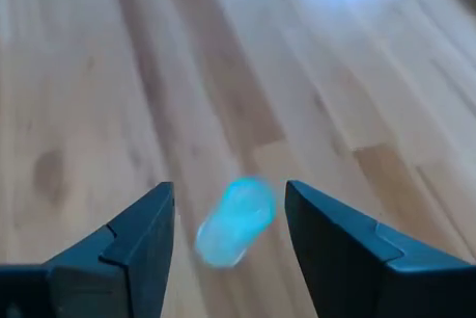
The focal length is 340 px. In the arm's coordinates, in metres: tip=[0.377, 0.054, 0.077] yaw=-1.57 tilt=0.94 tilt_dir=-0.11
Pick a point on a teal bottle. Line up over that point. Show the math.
Teal bottle: pixel (234, 221)
Where the gripper would land: (210, 236)
Offset right in the picture: about 0.006 m
Offset up in the picture: about 0.001 m
Picture right, in the arm's axes = (cos(yaw), sin(yaw)) = (cos(-1.57), sin(-1.57)) = (0.001, -1.000)
Picture up, in the arm's axes = (-sin(yaw), cos(yaw)) = (1.000, 0.001)
Move = offset right * picture right + offset up * picture up = 0.006 * (0.001, -1.000) + 0.001 * (1.000, 0.001) = (0.001, -0.006) m
Target = tip + move = (0.377, 0.054) + (0.001, -0.006) = (0.378, 0.048) m
Distance to move = sqrt(0.001^2 + (-0.006)^2) = 0.006 m
Lined up to begin with (within 0.02 m)? 0.006 < 0.02, so yes
